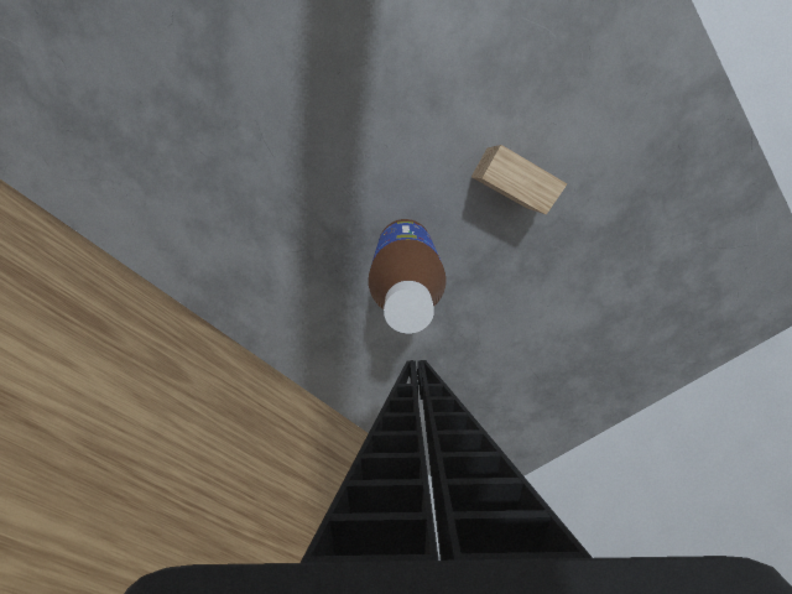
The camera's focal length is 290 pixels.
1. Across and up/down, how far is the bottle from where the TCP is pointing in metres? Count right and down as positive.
[-0.001, -0.026]
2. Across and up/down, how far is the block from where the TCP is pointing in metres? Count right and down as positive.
[0.098, -0.079]
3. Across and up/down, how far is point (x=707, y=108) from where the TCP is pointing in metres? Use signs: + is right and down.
[0.275, -0.138]
